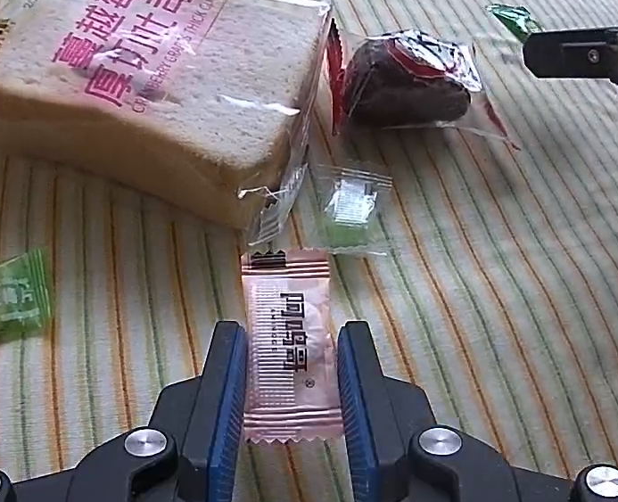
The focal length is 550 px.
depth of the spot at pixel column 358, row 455 9 cm.
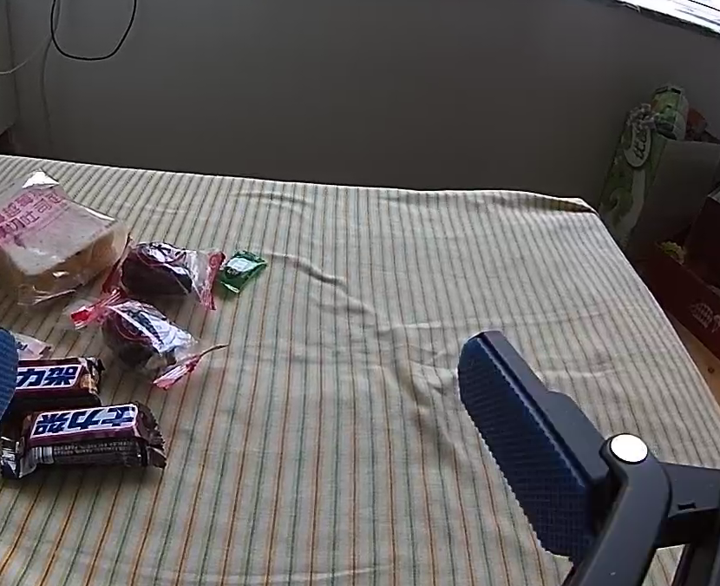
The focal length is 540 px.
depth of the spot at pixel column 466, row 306 38 cm.
